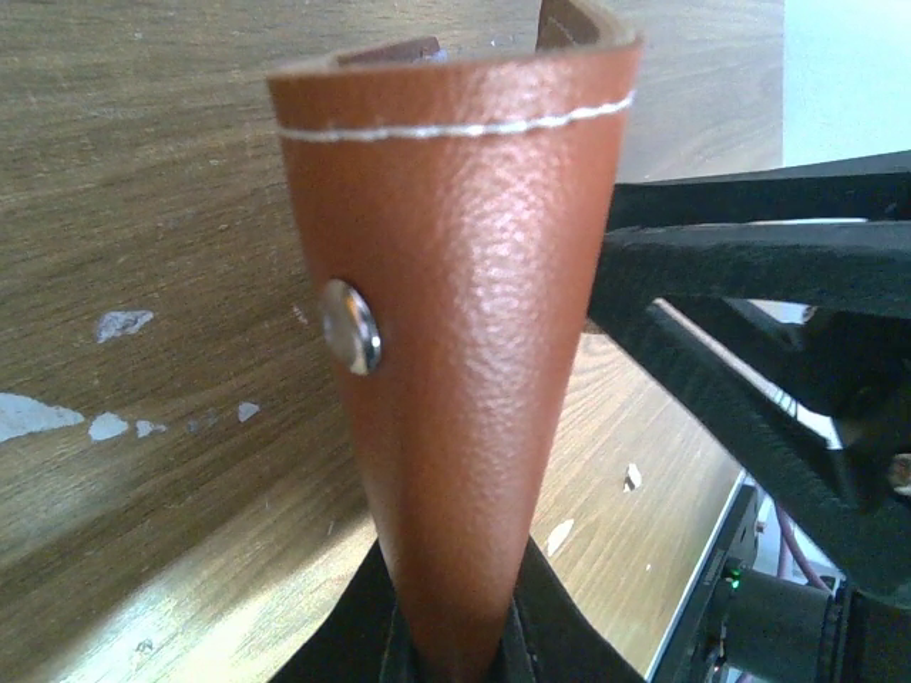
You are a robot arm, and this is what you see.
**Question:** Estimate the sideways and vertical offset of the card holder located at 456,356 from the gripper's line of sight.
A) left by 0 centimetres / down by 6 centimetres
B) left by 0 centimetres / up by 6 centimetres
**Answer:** B

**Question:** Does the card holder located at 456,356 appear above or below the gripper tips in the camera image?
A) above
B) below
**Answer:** A

